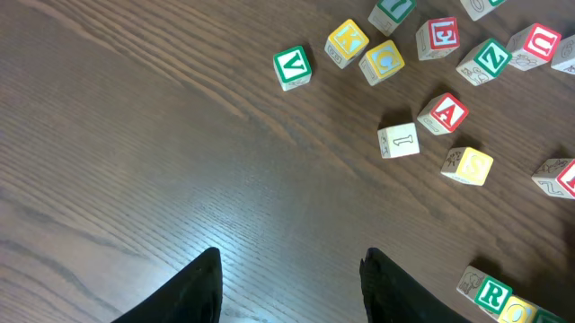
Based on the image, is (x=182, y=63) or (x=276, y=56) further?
(x=182, y=63)

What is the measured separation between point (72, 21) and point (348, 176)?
0.34 metres

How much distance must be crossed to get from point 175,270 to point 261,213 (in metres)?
0.11

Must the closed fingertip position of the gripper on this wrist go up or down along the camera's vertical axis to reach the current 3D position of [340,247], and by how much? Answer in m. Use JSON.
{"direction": "down", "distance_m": 0.058}

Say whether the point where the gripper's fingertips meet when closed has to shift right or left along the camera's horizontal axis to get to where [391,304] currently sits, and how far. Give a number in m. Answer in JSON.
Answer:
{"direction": "right", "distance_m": 0.025}

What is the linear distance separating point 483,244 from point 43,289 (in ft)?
1.57

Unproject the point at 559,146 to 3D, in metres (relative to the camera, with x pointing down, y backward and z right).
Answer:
(-0.017, -0.314, 0.293)

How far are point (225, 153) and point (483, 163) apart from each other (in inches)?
10.25

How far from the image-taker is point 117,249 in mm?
311

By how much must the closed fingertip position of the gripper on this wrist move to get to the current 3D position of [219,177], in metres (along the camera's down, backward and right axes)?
(-0.018, -0.216, -0.074)

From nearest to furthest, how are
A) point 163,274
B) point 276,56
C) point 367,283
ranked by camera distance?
point 367,283, point 276,56, point 163,274

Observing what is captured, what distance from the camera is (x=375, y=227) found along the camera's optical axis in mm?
313

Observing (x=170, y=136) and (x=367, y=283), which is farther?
(x=170, y=136)

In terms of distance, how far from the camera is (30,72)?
0.31 meters

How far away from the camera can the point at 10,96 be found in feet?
1.02

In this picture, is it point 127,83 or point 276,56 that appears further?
point 127,83

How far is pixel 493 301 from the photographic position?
283 millimetres

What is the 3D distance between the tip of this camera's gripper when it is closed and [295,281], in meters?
0.24

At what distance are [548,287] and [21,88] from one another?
609 millimetres

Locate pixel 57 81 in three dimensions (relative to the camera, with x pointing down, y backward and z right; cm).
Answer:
(-8.7, -31.1, -25.1)

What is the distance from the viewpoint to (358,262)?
313 mm

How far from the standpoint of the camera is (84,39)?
0.31 metres

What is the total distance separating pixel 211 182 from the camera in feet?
1.02

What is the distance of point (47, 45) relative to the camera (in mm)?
311

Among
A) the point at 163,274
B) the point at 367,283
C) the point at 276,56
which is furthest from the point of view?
the point at 163,274

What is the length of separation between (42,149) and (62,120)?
1.48 inches

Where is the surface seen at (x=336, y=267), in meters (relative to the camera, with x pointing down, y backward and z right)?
(0.114, -0.312, 0.050)
